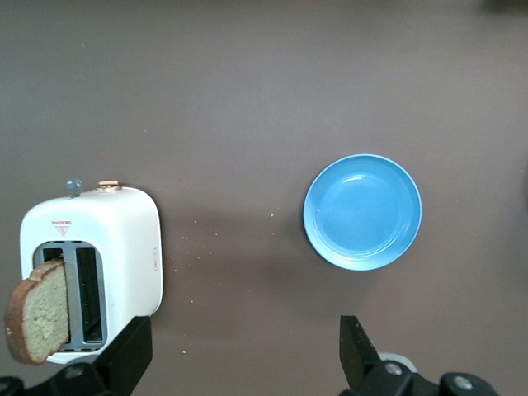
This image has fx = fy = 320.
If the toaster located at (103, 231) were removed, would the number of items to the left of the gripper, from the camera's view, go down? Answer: Yes
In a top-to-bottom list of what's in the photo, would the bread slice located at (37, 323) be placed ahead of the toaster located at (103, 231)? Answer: No
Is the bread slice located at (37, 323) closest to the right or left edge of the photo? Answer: Left
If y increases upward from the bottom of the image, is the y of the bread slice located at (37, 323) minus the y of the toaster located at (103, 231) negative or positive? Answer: Negative
